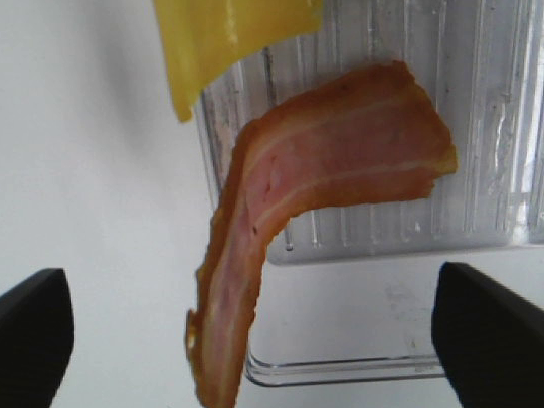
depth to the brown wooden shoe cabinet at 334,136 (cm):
not visible
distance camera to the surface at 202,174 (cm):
17.6
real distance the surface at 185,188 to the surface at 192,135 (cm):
2.1
